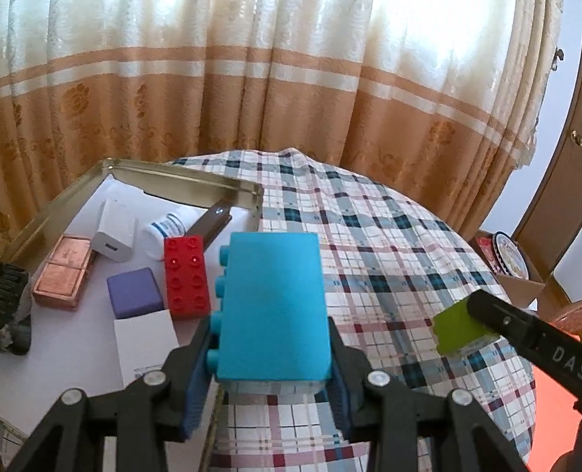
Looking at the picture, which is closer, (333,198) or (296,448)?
(296,448)

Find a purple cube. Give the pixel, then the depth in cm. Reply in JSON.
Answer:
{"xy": [134, 293], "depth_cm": 18.4}

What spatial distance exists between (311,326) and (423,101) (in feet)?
2.399

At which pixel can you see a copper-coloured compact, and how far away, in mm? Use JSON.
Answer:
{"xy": [64, 272], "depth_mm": 177}

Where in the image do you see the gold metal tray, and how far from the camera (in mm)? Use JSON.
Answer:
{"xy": [237, 187], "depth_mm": 303}

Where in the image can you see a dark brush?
[0,307]

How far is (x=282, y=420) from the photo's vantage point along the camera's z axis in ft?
0.545

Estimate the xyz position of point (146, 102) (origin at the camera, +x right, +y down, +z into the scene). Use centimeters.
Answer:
(-30.6, -29.8, 52.1)

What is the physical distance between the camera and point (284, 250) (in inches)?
4.55

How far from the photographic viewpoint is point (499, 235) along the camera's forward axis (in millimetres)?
956

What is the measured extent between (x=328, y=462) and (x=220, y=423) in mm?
77

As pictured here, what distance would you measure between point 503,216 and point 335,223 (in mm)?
1150

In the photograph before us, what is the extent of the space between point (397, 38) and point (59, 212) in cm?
67.4

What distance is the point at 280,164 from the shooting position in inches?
17.41

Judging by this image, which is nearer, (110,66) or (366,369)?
(366,369)

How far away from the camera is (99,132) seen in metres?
0.578

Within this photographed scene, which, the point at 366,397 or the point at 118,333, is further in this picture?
the point at 118,333

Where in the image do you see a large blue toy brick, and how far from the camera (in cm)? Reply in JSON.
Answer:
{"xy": [272, 307], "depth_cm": 10.0}

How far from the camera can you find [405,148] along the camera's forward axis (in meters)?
0.722

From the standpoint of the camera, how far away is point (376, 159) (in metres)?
0.747

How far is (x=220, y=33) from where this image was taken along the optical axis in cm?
46.1

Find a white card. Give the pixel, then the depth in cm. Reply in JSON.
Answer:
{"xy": [146, 349], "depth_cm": 14.7}

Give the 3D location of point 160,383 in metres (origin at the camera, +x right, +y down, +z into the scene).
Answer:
(-0.037, 0.042, 0.069)
